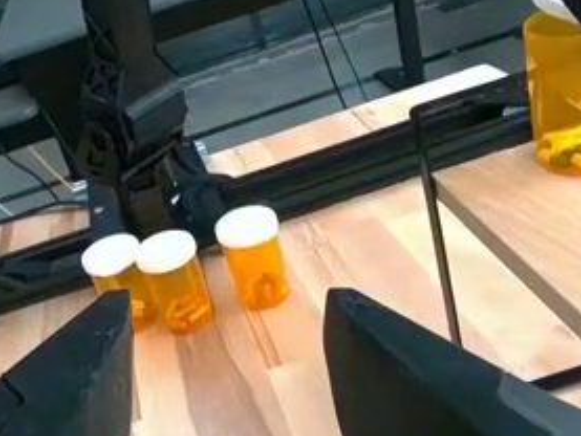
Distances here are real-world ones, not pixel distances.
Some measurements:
**What is the Euclidean distance between the point at (481, 237) and the point at (267, 154)?**
0.454 meters

**What is the Euclidean distance between the point at (95, 103) and the point at (223, 210)?**
0.149 meters

**What is the Euclidean distance between the point at (173, 426) and the point at (170, 393)?**
0.030 meters

**From the camera, how far is the point at (170, 393)?**
0.452 meters

**Answer this for the image: the point at (565, 304) closer to the camera than the point at (95, 103)? Yes or no?**
yes

**How far is the point at (173, 426) from me, looking through this camera?**
0.426 meters

**What's the range from the camera to the point at (223, 210)?**
0.597 meters

